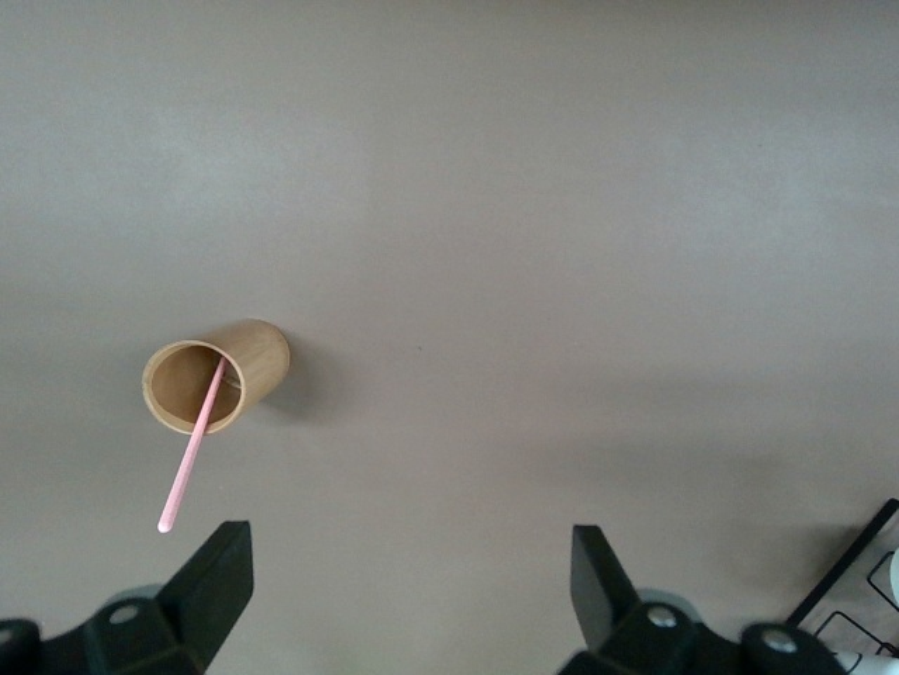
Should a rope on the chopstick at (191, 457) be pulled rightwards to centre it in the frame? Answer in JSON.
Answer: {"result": "yes"}
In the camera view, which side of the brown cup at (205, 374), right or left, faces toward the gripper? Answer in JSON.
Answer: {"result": "right"}
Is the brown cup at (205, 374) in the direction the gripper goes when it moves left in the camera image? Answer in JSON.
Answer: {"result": "yes"}
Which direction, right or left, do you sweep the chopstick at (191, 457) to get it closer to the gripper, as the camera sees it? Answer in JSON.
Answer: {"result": "right"}
